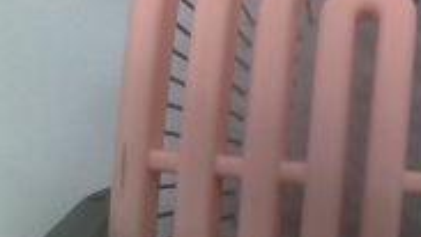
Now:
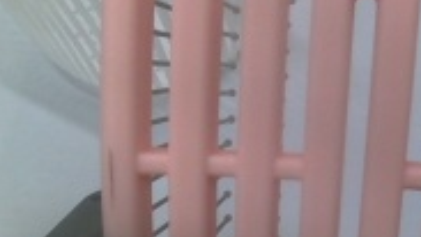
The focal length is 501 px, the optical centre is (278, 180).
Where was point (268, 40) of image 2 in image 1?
moved
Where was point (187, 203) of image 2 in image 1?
moved
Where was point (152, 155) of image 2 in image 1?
moved
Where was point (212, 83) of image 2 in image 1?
moved
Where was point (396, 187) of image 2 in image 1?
moved
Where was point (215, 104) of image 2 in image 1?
moved
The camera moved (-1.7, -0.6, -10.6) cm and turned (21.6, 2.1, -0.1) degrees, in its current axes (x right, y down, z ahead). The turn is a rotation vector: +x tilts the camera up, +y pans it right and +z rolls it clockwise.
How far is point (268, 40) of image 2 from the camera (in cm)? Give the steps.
Same point in image 1: it moved, so can't triangulate
Estimated depth ≈ 6.7 cm
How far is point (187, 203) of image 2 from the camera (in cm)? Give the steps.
Same point in image 1: it moved, so can't triangulate
Estimated depth ≈ 7.1 cm
